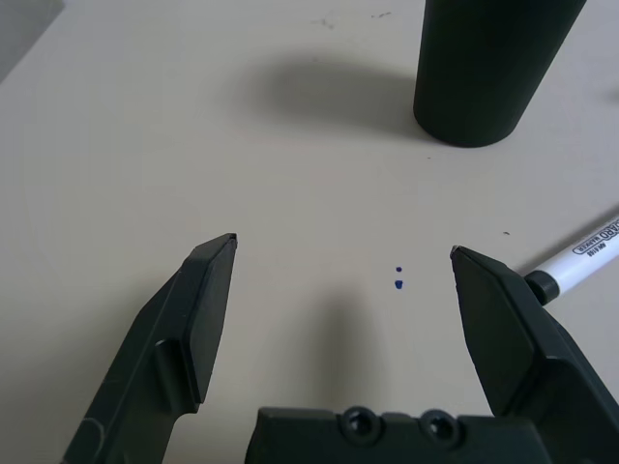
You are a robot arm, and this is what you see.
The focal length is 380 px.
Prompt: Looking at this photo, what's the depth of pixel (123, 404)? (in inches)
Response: 2.5 in

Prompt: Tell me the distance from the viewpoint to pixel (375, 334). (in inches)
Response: 6.3 in

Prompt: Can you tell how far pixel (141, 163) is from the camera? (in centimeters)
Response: 23.9 cm

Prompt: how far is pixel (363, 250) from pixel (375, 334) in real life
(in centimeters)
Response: 4.1 cm

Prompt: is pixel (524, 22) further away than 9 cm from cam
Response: yes

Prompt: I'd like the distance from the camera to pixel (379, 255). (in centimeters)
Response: 18.1 cm

